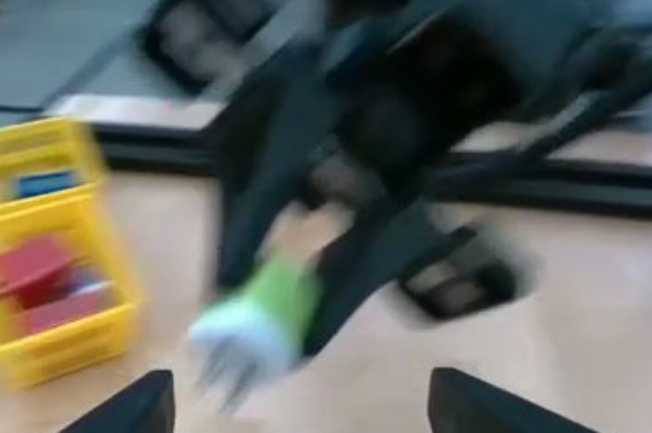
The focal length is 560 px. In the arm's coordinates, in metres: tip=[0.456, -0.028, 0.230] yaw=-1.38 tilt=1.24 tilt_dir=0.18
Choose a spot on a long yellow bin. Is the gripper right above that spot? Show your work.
Long yellow bin: pixel (44, 257)
Where the gripper would land: below the picture
Offset right in the picture: about -0.161 m
Offset up in the picture: about 0.265 m
Picture right, in the arm's axes = (cos(yaw), sin(yaw)) = (cos(-1.38), sin(-1.38)) = (0.190, -0.982)
Picture up, in the arm's axes = (-sin(yaw), cos(yaw)) = (0.982, 0.190)
Move = offset right * picture right + offset up * picture up = -0.161 * (0.190, -0.982) + 0.265 * (0.982, 0.190) = (0.230, 0.208) m
Target = tip + move = (0.456, -0.028) + (0.230, 0.208) = (0.686, 0.180) m
Distance to move = sqrt(0.230^2 + 0.208^2) = 0.310 m
Lined up (within 0.02 m)? 0.310 >= 0.02, so no
